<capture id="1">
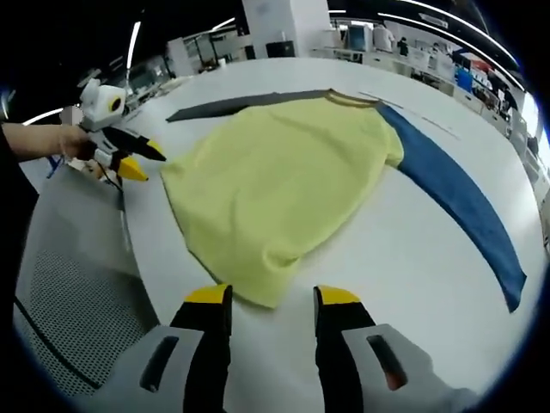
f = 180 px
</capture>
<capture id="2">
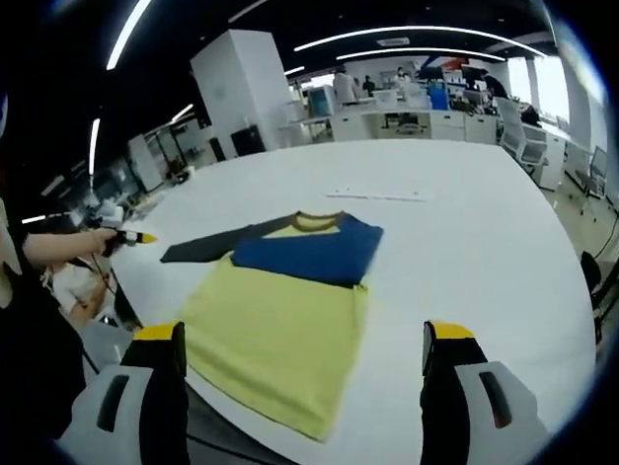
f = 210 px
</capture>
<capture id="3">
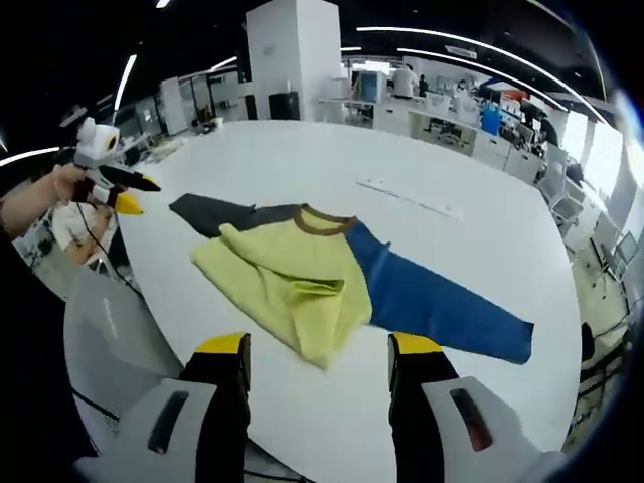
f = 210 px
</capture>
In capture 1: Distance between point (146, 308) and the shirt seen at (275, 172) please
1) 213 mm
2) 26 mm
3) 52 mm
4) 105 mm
1) 213 mm
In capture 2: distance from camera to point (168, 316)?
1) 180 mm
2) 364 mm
2) 364 mm
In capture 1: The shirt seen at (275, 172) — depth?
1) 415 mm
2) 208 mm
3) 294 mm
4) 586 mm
2) 208 mm
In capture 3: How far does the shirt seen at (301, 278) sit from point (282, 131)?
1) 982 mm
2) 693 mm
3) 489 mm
1) 982 mm
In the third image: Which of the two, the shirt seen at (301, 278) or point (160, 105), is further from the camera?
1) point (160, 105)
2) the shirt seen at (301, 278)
1) point (160, 105)
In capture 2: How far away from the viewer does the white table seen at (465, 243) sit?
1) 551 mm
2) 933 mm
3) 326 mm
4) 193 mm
3) 326 mm
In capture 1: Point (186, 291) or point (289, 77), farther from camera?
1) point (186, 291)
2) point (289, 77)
2) point (289, 77)
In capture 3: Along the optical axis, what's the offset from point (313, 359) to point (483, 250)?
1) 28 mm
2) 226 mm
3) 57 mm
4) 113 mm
4) 113 mm
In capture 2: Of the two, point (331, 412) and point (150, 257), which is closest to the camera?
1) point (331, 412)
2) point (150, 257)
1) point (331, 412)
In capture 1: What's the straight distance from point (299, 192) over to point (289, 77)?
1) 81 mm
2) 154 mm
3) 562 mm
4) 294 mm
3) 562 mm
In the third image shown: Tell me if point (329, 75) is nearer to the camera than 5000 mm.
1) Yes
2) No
1) Yes
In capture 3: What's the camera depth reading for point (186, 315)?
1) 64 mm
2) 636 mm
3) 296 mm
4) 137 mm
3) 296 mm
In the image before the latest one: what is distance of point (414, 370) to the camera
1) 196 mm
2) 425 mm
1) 196 mm
